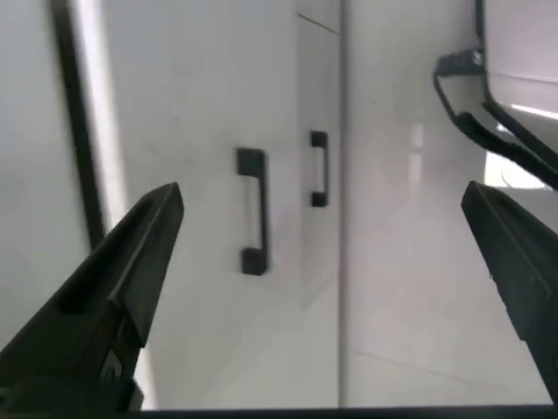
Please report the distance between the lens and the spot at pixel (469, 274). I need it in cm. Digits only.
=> 61.0
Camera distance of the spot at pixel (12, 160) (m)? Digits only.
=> 0.185
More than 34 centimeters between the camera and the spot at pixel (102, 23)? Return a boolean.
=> False
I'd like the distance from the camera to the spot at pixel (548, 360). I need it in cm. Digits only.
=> 8.1
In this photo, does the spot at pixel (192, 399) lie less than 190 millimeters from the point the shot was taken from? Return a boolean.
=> False
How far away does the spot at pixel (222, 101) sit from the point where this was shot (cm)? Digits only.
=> 31.2
